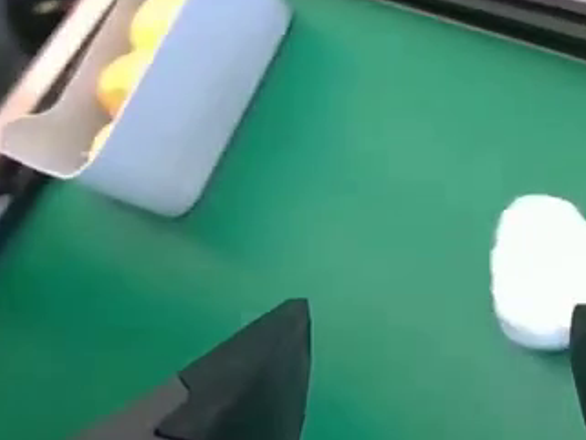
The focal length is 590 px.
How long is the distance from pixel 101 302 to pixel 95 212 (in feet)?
0.26

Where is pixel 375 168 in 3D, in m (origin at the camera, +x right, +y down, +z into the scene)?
(0.047, -0.029, 0.330)

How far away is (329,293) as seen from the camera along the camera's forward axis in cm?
31.5

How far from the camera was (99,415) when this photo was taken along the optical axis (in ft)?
1.26

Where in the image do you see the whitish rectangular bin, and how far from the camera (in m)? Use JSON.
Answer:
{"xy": [159, 62], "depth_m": 0.363}

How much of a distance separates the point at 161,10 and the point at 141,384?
0.806 ft

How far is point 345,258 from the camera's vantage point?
1.044ft

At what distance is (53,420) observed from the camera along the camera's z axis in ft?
1.34

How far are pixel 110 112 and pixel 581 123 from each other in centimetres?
33.7

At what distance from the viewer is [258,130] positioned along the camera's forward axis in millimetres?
403

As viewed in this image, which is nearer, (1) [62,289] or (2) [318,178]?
(2) [318,178]

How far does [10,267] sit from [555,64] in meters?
0.44

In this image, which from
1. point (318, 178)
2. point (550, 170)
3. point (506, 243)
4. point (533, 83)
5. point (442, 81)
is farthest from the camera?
point (318, 178)

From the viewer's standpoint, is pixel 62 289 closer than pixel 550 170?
No

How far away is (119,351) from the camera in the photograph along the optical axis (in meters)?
0.40

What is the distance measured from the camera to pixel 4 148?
0.42 meters

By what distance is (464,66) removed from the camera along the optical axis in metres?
0.32

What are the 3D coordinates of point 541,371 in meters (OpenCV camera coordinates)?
(0.103, 0.063, 0.233)
